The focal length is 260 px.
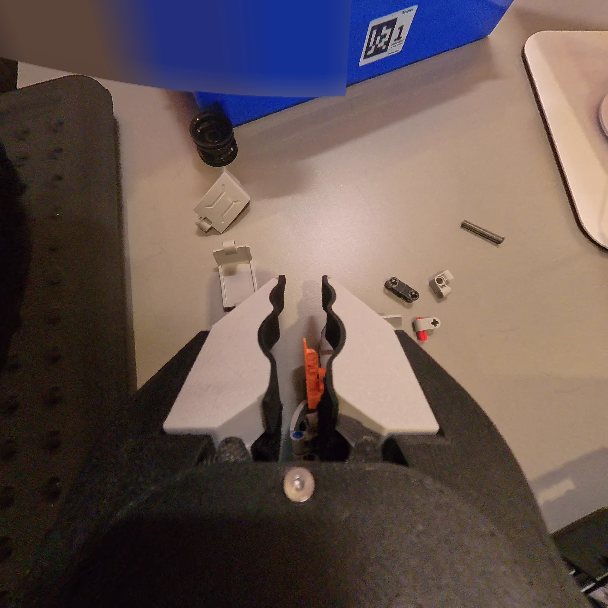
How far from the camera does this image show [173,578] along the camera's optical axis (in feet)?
0.13

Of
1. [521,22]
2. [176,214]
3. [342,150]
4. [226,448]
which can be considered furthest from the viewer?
[521,22]

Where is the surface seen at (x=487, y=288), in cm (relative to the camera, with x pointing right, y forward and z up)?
(13.3, 19.1, 1.1)

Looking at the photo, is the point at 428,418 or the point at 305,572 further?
the point at 428,418

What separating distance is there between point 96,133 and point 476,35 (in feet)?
1.08

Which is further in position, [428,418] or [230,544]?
[428,418]

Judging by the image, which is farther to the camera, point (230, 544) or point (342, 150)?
point (342, 150)

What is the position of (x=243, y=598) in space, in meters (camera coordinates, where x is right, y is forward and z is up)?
(-0.009, 0.037, -0.042)

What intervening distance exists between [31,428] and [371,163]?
0.28 meters

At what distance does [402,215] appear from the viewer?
20.2 centimetres

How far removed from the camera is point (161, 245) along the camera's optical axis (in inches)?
7.34

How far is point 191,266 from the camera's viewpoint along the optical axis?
0.18 meters

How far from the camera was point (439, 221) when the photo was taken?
20.2 cm

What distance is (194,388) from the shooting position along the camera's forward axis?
72mm

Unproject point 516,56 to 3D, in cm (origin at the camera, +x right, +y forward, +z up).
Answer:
(19.9, 24.6, 23.2)

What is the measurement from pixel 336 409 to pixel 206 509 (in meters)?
0.04

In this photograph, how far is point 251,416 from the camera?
6.8 cm

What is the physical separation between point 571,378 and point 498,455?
0.18 m

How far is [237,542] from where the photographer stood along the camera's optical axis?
0.139ft

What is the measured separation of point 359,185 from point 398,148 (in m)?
0.05

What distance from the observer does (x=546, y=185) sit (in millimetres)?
214

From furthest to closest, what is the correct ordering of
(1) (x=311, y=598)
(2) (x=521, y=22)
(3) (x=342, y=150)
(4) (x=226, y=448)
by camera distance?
(2) (x=521, y=22)
(3) (x=342, y=150)
(4) (x=226, y=448)
(1) (x=311, y=598)

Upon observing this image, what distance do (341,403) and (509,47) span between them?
37.2cm
